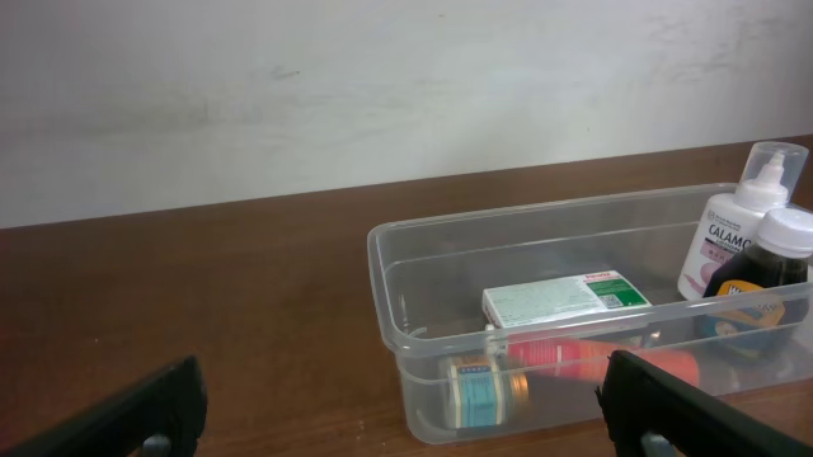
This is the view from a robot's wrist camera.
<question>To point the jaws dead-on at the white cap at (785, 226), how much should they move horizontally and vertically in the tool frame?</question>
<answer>The sideways and vertical offset from the gripper's axis to the white cap at (785, 226) is 236mm right and 38mm down.</answer>
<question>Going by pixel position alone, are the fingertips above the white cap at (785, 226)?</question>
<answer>No.</answer>
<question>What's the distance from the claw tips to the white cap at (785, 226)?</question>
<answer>The distance from the fingertips to the white cap at (785, 226) is 287mm.</answer>
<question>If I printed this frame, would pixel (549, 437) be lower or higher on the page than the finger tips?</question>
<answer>Pixel (549, 437) is lower in the frame.</answer>
